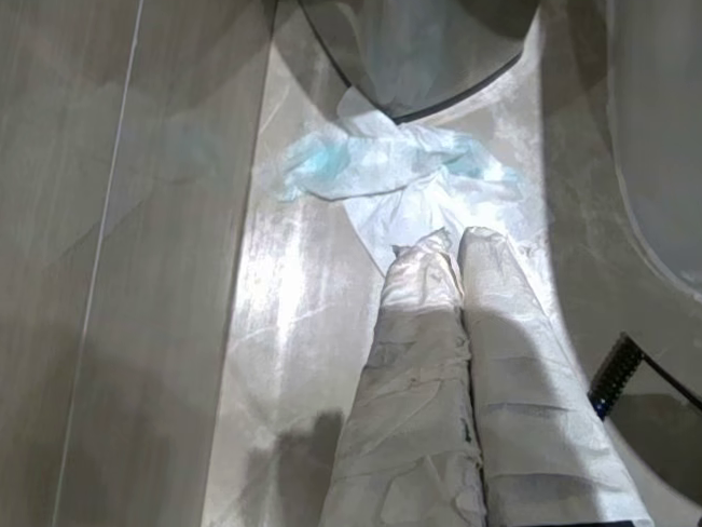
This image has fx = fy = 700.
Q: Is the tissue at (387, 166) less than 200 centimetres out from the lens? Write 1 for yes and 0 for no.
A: 1
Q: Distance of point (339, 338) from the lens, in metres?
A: 0.651 metres or so.
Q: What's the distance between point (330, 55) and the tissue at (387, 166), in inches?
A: Looks like 5.2 inches.
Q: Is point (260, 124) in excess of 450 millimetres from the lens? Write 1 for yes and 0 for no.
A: 1
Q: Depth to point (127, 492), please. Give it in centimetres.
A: I'd say 46.4 centimetres.
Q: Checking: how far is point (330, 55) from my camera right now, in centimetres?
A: The depth is 70.1 centimetres.
